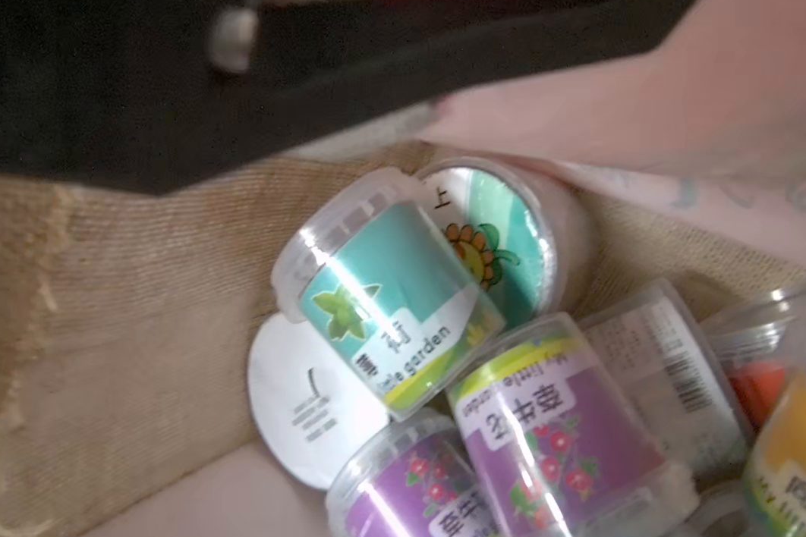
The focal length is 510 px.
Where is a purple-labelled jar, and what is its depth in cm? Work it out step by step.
Position in the image: (580, 485)
Edges: (480, 482), (634, 413)
Size in pixels = sqrt((634 - 480)^2 + (482 - 413)^2) = 169 px
Actual size: about 5.3 cm
Distance = focal length * actual size / size in pixels = 510 * 5.3 / 169 = 16.0 cm
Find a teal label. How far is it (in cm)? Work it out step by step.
Position in the image: (393, 301)
Edges: (345, 244), (457, 368)
Size in pixels = sqrt((457 - 345)^2 + (368 - 244)^2) = 167 px
Actual size: about 5.3 cm
Distance = focal length * actual size / size in pixels = 510 * 5.3 / 167 = 16.2 cm
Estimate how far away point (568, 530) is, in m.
0.147
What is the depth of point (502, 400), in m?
0.163
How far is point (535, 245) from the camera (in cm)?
20.0
